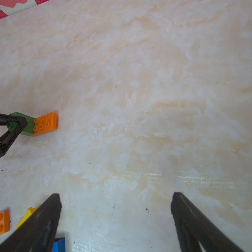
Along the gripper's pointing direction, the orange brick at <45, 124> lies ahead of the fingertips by 17.3 cm.
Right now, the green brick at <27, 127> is 22.4 cm from the gripper tips.
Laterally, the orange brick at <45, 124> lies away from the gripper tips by 13.2 cm left.
